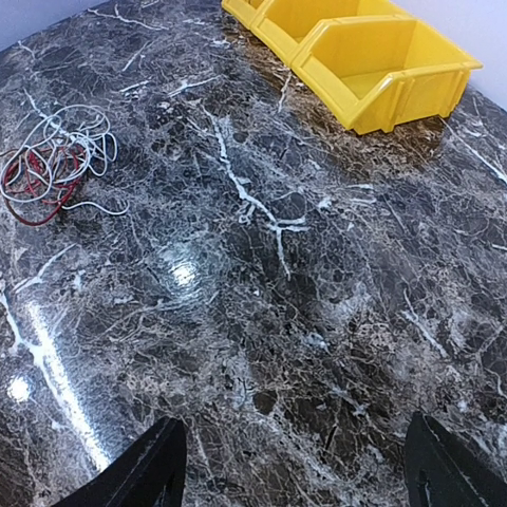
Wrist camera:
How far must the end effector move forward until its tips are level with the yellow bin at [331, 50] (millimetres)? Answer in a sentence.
The yellow bin at [331, 50] lies ahead of the gripper tips, along the gripper axis, by 365 mm.
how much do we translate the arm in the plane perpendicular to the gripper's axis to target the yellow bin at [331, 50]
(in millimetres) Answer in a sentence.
Lining the jaws up with the yellow bin at [331, 50] requires a translation of 40 mm to the right and 139 mm up.
